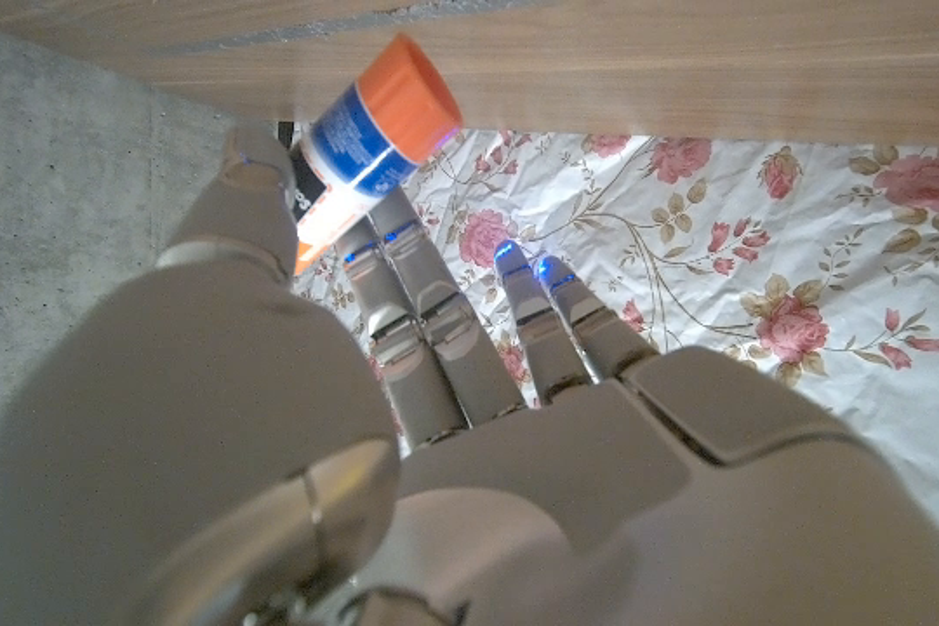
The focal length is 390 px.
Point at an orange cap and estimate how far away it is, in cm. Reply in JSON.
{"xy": [402, 87], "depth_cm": 9.8}
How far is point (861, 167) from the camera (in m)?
0.36
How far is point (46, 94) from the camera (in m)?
0.57
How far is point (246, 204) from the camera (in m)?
0.08
